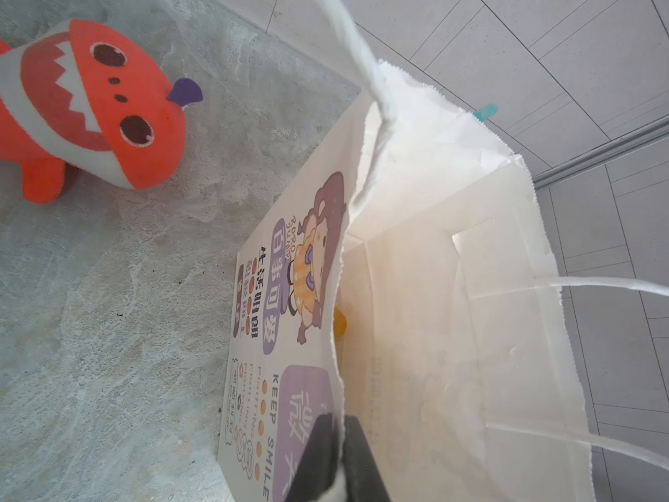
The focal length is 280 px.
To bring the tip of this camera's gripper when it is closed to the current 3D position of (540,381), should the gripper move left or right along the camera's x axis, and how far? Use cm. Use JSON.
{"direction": "right", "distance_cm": 11.9}

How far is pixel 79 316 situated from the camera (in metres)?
0.25

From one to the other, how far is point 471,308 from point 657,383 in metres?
0.73

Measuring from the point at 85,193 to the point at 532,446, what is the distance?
0.41 m

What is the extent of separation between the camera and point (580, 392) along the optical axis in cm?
14.6

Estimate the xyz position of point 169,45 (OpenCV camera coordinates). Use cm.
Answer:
(-20.6, -24.0, 36.2)

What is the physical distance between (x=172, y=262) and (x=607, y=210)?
96.3cm

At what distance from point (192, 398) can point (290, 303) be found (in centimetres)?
22.3

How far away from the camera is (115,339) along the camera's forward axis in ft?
0.85

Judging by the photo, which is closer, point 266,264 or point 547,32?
point 266,264

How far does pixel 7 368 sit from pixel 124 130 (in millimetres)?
201

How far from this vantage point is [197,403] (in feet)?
0.92

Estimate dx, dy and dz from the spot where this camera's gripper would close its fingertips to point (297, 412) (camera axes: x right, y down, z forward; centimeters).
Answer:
(-1.5, 0.5, 1.7)

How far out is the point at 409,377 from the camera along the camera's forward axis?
0.23 metres

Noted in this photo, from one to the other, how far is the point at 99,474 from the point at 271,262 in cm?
23.9

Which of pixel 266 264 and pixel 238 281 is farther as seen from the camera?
pixel 238 281

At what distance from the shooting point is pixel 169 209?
1.030 ft

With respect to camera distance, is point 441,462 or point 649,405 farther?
point 649,405

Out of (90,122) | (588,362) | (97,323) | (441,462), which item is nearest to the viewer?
(441,462)

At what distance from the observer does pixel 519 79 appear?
1.850 ft

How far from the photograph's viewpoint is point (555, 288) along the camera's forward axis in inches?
6.78

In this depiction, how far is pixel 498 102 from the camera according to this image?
0.61 metres

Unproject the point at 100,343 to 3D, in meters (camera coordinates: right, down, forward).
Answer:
(-0.214, 0.079, 0.254)

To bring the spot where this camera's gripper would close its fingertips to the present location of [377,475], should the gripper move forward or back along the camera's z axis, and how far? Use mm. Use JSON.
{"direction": "back", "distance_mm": 31}

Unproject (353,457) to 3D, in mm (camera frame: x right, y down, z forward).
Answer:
(5, 47, 66)

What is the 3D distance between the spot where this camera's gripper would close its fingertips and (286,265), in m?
0.08

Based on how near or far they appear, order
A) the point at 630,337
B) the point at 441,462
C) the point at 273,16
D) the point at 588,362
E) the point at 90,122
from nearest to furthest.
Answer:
the point at 441,462, the point at 90,122, the point at 273,16, the point at 630,337, the point at 588,362
